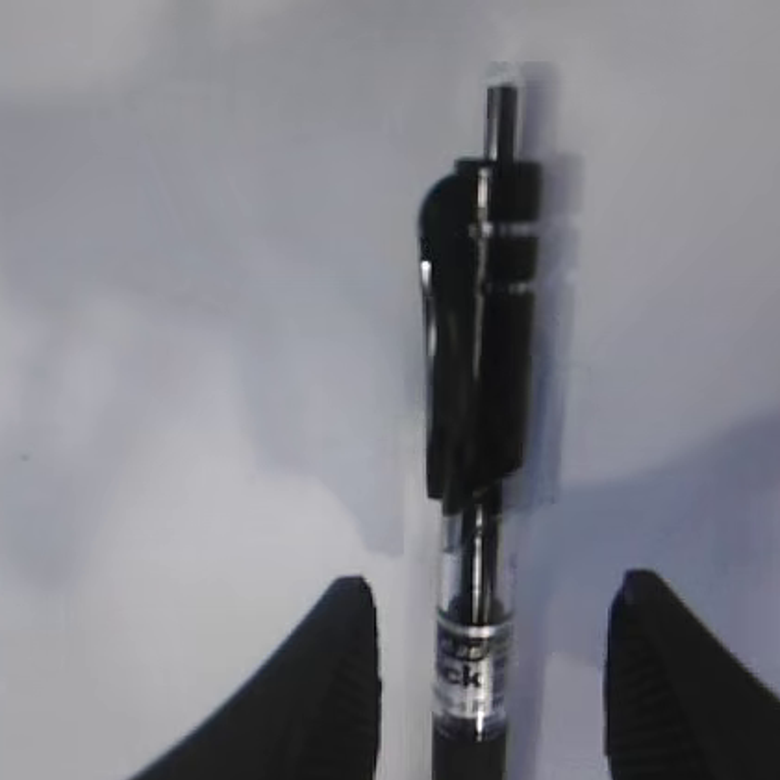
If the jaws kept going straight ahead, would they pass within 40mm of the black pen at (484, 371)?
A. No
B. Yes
B
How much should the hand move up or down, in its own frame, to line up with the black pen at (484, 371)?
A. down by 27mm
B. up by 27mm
B
